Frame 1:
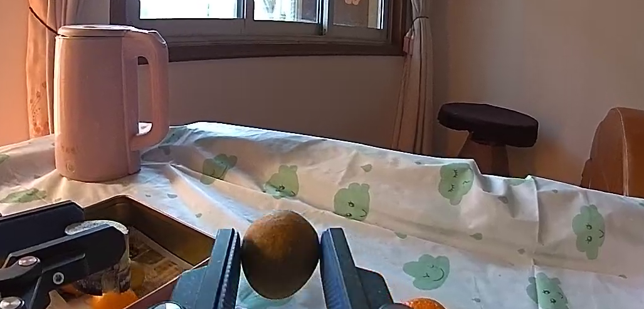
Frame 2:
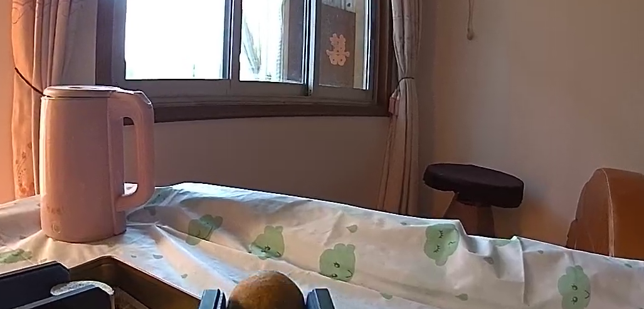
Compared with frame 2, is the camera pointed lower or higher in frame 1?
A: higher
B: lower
B

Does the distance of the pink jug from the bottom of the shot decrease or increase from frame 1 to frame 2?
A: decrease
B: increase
A

